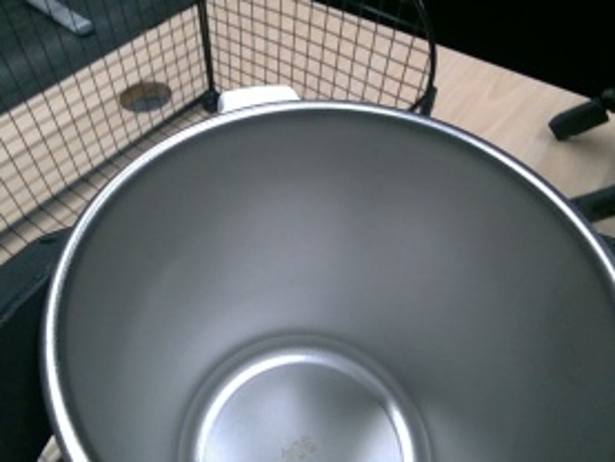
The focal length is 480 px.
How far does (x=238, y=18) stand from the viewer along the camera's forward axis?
556 mm

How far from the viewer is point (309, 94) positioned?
1.517ft

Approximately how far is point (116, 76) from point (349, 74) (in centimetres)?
23.3

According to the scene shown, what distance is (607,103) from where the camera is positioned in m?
0.395

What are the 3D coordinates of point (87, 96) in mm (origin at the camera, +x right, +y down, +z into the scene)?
(-208, -127, 441)

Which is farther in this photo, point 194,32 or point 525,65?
point 525,65

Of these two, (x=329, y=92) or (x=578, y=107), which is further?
(x=329, y=92)

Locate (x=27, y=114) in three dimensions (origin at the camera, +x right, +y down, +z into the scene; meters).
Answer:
(-0.257, -0.107, 0.424)

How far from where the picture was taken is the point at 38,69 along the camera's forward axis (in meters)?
1.560

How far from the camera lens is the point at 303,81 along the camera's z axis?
474 mm

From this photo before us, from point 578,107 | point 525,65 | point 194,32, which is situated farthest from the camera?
point 525,65

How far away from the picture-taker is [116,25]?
5.612 ft

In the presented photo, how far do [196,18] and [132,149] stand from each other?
9.45 inches

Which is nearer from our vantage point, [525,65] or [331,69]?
[331,69]

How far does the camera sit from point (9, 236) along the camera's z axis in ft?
1.090

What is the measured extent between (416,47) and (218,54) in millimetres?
213

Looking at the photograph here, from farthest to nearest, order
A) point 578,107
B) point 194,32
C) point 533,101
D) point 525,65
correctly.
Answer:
point 525,65, point 194,32, point 533,101, point 578,107

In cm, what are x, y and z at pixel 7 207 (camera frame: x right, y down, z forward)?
(-22.9, -1.8, 35.4)

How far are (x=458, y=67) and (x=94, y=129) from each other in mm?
359

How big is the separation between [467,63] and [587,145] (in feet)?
0.479

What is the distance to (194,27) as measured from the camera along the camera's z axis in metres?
0.539

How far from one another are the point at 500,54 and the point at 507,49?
12 mm

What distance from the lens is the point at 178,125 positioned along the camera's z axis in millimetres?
416
